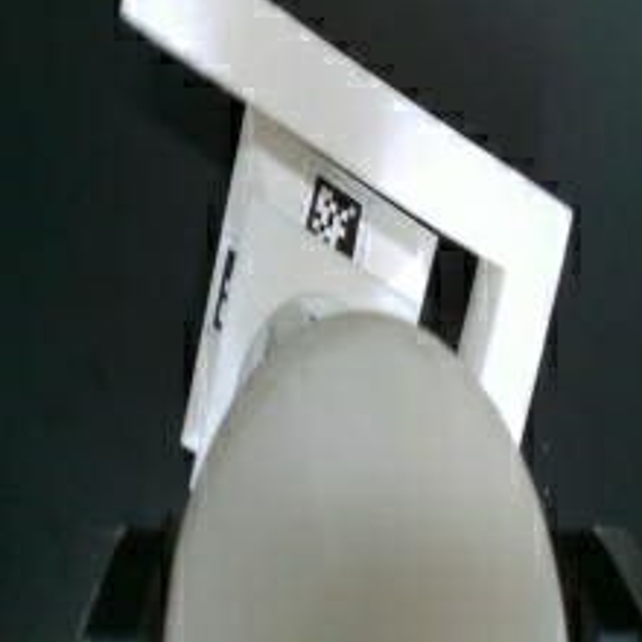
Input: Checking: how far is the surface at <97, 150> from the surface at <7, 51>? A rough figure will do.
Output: About 43 millimetres
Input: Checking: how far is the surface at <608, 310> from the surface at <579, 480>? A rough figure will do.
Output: About 45 millimetres
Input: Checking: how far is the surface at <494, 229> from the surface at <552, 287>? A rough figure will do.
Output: About 26 millimetres
